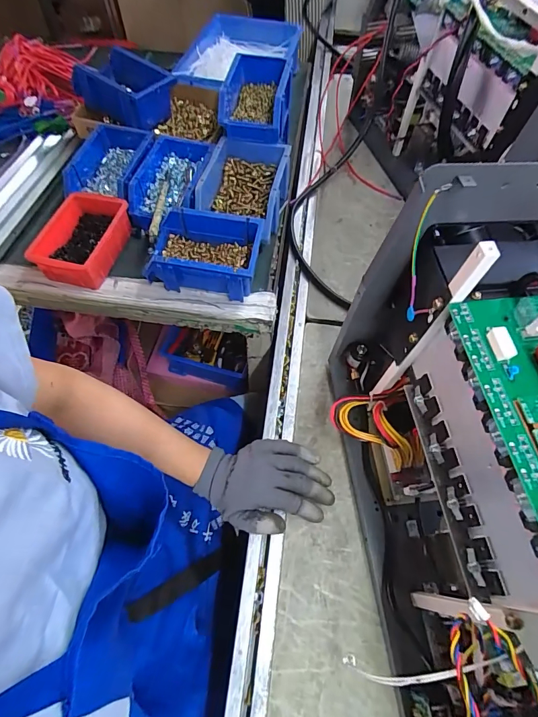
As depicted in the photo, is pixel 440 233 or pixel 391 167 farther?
pixel 391 167

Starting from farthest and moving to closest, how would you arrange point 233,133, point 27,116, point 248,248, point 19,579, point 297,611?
point 27,116 → point 233,133 → point 248,248 → point 297,611 → point 19,579

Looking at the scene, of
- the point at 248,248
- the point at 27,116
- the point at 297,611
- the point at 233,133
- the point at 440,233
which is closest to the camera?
the point at 440,233

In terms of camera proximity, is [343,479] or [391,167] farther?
[391,167]

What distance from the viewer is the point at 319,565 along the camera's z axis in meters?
0.43

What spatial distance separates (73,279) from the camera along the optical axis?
1.813 ft

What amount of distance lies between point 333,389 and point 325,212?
13.88 inches

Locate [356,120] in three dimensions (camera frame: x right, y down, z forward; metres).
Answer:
(0.189, -0.516, 0.824)

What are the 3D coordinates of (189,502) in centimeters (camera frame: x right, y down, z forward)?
(-11.7, 21.1, 56.4)

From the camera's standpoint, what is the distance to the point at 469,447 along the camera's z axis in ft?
1.42

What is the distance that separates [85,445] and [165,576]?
0.25 metres

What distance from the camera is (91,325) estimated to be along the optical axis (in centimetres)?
81.7

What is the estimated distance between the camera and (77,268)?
0.52m

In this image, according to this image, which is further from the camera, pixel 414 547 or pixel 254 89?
pixel 254 89

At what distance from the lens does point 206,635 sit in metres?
0.49

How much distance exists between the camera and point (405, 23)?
65.9 cm

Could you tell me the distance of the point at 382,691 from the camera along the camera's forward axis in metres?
0.38

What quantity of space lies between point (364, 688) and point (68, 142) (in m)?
0.94

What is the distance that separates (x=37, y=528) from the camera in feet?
0.68

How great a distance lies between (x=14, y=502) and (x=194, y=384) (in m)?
0.69

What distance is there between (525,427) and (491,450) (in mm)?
197

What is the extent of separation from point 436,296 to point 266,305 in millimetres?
289

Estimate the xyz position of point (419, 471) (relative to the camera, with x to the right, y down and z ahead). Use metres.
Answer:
(0.174, 0.131, 0.443)
